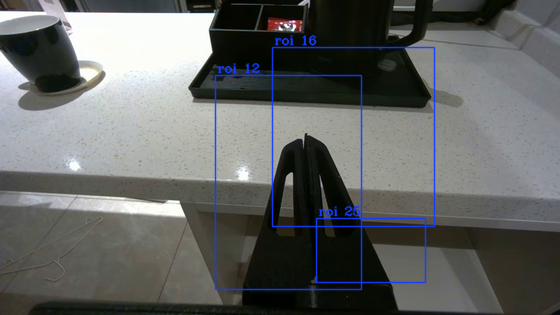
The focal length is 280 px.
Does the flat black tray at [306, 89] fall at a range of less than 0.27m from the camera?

no

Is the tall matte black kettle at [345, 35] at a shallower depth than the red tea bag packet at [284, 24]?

yes

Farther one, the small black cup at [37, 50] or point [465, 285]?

point [465, 285]

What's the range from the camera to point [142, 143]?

roughly 0.340m

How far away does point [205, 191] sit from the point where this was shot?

roughly 0.308m

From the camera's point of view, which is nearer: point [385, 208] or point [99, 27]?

point [385, 208]

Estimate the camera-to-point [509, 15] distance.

roughly 0.592m

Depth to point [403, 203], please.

roughly 0.302m

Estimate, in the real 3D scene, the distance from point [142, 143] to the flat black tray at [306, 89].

roughly 0.239m

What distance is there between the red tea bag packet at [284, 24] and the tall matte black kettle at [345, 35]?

roughly 0.137m

